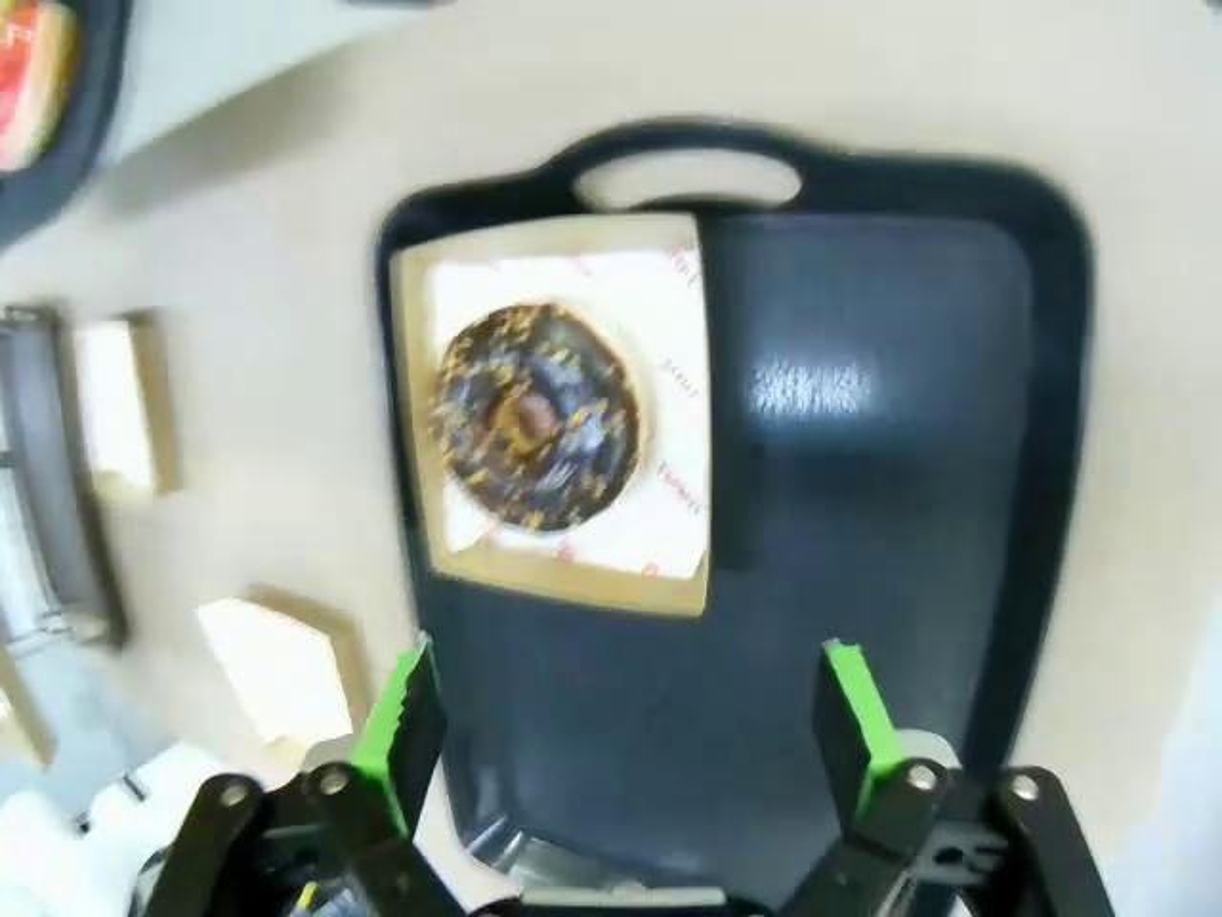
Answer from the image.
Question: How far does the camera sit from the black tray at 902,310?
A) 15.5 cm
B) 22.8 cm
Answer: B

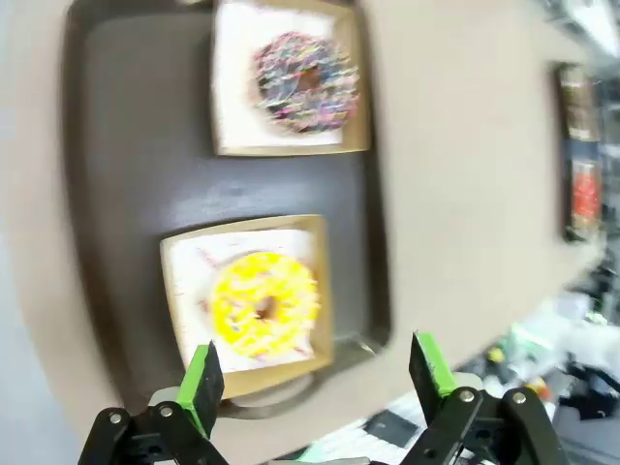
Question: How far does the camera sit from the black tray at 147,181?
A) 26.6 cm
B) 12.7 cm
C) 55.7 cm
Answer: A

